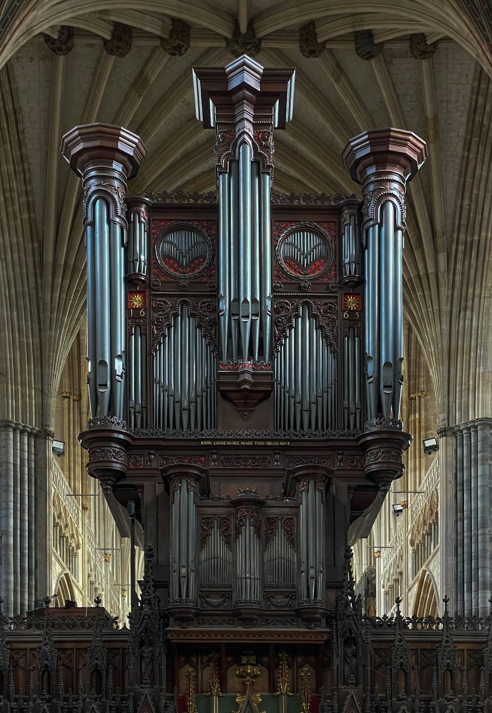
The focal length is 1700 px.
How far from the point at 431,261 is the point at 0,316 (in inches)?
372

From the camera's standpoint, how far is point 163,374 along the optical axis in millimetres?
21672

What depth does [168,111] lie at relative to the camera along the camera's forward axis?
3653 cm

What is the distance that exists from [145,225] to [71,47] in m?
13.0

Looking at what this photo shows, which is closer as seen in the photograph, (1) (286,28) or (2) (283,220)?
(2) (283,220)

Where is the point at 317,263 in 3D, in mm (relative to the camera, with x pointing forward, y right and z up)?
(22281, 929, 1222)

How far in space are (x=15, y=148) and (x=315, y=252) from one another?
14.8 meters

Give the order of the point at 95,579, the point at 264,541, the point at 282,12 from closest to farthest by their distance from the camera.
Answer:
the point at 264,541, the point at 282,12, the point at 95,579

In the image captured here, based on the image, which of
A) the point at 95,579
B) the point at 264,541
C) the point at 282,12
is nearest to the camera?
the point at 264,541

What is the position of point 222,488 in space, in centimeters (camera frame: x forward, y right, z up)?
(2116, -30, -164)

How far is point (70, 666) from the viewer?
2066 centimetres

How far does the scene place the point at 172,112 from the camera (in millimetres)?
37156

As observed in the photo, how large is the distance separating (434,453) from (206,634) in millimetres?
22831

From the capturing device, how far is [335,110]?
121 feet

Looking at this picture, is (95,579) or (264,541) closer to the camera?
(264,541)

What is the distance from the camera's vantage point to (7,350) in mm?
36438

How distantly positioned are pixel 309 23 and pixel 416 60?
2.39 m

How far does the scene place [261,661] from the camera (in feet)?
67.1

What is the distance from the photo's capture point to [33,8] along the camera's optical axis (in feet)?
93.3

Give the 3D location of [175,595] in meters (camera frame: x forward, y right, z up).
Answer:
(19.97, -0.83, -2.80)

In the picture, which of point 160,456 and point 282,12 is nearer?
point 160,456

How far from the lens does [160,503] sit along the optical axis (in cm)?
2095

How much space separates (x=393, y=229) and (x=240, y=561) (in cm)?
497
